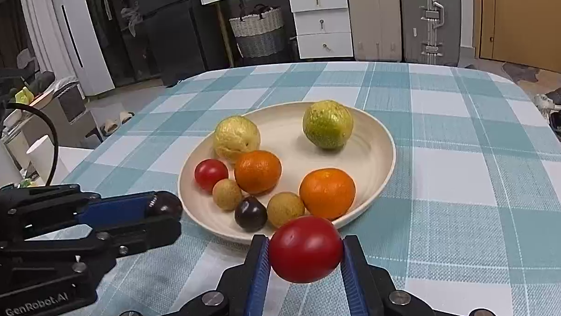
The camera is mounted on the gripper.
Going by the picture, should the plate seen at column 366, row 157 be shifted right or left to make it more off-centre? Answer in JSON.

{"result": "right"}

Which side should I shove the plate seen at column 366, row 157 from, right or left, so it slides out of the frame across the more distant side edge? Answer in JSON.

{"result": "right"}

